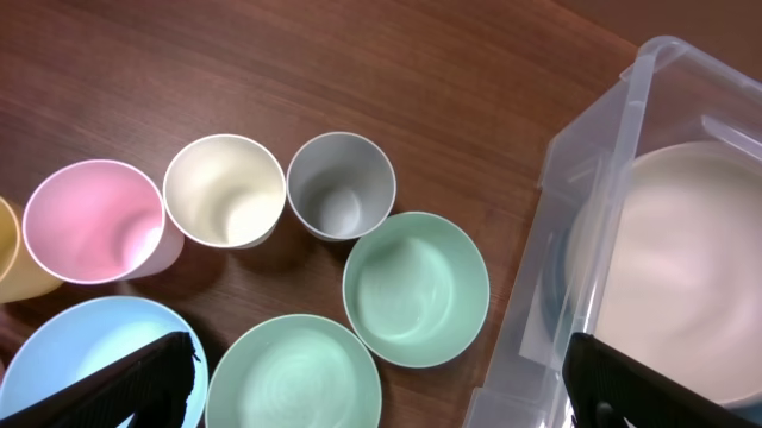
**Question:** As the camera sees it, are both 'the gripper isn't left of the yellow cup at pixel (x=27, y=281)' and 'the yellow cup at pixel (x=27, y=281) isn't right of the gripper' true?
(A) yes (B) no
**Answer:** A

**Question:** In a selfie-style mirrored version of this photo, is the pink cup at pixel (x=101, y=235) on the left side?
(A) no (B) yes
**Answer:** A

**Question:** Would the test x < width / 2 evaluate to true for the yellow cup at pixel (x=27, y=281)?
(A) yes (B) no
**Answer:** A

